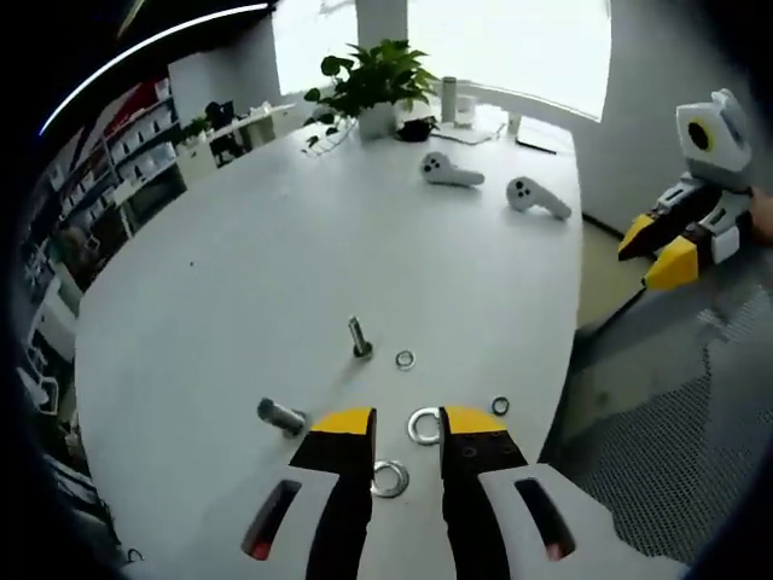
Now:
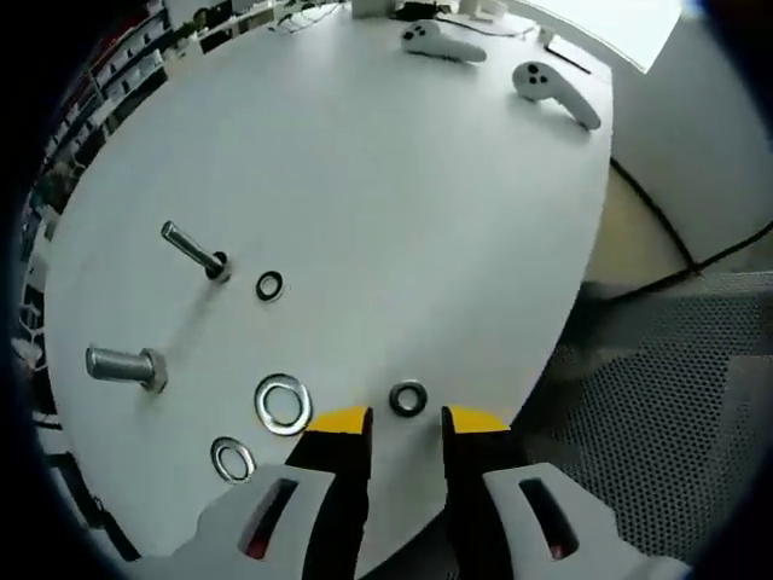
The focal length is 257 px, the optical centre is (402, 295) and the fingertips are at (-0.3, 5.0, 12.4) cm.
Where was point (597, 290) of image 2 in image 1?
[586, 329]
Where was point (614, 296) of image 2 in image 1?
[599, 327]
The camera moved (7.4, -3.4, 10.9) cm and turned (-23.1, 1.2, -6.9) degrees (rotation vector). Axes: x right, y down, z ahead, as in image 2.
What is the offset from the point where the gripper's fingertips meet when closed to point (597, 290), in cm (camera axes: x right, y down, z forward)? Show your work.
Match in image 1: (586, 329)
Lens distortion: too large to triangulate
Depth ≈ 15.2 cm
Right of the camera ≈ 14.6 cm
Down from the camera ≈ -0.3 cm
From the fingertips = (right, down, depth) - fingertips = (14.6, -0.3, 15.2) - (-0.3, 5.0, 12.4) = (14.9, -5.3, 2.8) cm
Would closing now pinch that exact spot? no
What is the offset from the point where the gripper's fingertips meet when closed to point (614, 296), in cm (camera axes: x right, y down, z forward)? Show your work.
Match in image 1: (599, 327)
Lens distortion: too large to triangulate
Depth ≈ 13.4 cm
Right of the camera ≈ 14.8 cm
Down from the camera ≈ 0.1 cm
From the fingertips = (right, down, depth) - fingertips = (14.8, 0.1, 13.4) - (-0.3, 5.0, 12.4) = (15.1, -4.9, 1.0) cm
Would closing now pinch that exact spot? no
